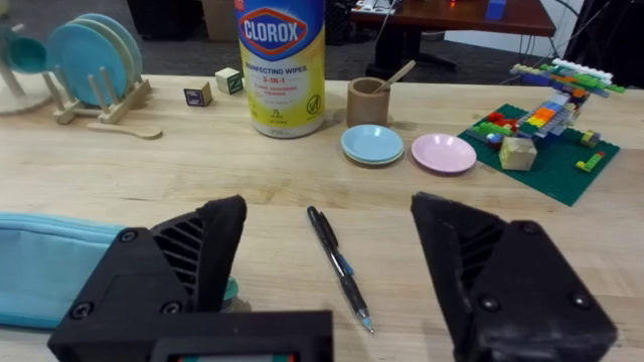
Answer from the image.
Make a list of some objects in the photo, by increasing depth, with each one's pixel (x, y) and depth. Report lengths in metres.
light blue pouch: [45, 260]; 0.261 m
black pen: [322, 228]; 0.369 m
wooden block: [519, 154]; 0.425 m
green lego baseplate: [553, 173]; 0.441 m
colorful lego structure: [566, 160]; 0.461 m
pink plate: [444, 153]; 0.469 m
light blue plate: [370, 143]; 0.476 m
brown wooden cup: [363, 107]; 0.492 m
light blue plate: [81, 51]; 0.512 m
light blue plate: [114, 25]; 0.532 m
wooden block: [198, 94]; 0.556 m
teal toy cup: [23, 54]; 0.561 m
wooden block: [228, 80]; 0.589 m

